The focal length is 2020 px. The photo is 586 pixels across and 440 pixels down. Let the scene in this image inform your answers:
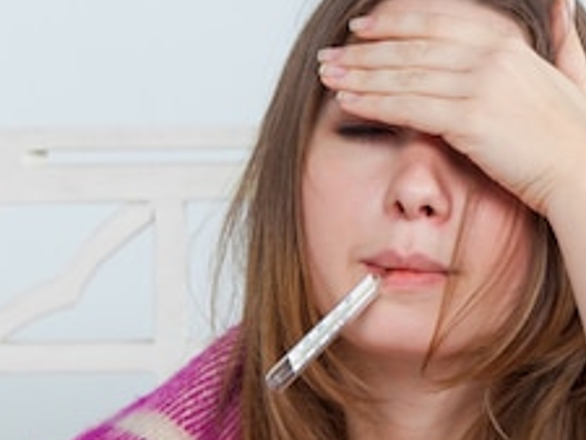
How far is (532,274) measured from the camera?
1.17 meters

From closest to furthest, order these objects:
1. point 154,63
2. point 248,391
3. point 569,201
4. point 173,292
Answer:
point 569,201, point 248,391, point 173,292, point 154,63

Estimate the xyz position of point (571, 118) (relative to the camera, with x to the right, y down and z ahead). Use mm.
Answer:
(153, -56, 1104)

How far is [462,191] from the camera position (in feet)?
3.73

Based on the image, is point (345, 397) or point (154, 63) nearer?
point (345, 397)

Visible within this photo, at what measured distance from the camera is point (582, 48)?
120 cm

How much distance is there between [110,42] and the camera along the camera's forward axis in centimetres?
256

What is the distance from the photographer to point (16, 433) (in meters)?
2.62

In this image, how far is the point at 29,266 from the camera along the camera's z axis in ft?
8.71

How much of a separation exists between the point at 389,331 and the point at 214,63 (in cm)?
143

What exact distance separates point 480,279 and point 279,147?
0.16m

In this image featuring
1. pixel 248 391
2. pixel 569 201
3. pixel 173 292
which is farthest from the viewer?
pixel 173 292

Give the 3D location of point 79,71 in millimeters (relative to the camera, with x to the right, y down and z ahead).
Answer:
(-269, -187, 2565)

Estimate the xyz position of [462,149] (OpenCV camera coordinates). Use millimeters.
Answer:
(93, -39, 1101)

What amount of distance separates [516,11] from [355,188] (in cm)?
15

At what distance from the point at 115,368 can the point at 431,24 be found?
91 cm

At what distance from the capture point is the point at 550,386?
3.96ft

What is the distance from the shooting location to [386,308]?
1137 millimetres

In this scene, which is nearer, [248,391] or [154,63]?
[248,391]

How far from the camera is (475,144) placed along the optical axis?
1.09 metres

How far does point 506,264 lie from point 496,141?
9 centimetres

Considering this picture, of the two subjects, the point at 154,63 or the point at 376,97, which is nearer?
the point at 376,97

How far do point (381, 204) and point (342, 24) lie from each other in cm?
13
